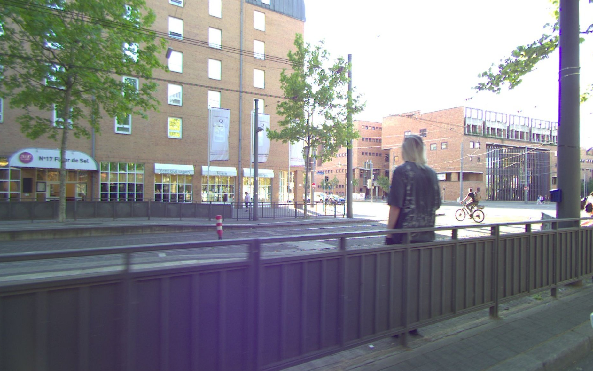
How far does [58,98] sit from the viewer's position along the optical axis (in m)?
13.2

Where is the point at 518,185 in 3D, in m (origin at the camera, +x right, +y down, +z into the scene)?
(51.03, -0.06, 71.86)

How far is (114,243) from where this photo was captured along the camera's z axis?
915 cm

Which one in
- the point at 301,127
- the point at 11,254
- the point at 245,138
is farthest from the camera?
the point at 245,138

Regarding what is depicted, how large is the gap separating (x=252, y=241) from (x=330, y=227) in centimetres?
478

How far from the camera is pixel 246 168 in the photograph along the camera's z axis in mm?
30205

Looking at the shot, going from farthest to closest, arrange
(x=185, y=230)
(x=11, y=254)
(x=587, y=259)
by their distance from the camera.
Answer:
(x=185, y=230) → (x=11, y=254) → (x=587, y=259)

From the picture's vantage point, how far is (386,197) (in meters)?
2.79

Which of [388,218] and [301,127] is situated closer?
[388,218]

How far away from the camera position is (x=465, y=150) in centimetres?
6901

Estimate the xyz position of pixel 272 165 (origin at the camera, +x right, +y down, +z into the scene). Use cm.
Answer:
(-246, -190, 3191)

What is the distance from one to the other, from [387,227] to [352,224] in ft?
39.1

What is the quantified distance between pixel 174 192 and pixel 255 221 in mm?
21755

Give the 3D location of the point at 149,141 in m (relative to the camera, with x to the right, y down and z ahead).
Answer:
(-12.19, -3.52, 26.28)

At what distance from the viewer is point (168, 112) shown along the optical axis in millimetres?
27047

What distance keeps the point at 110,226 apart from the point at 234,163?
62.0ft

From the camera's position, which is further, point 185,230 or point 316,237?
point 185,230

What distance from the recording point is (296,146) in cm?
2807

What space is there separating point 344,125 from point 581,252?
14.6 m

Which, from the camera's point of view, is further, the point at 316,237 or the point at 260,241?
the point at 316,237

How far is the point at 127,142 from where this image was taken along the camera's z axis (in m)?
25.5

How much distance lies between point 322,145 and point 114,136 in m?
17.8

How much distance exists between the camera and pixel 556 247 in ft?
13.8
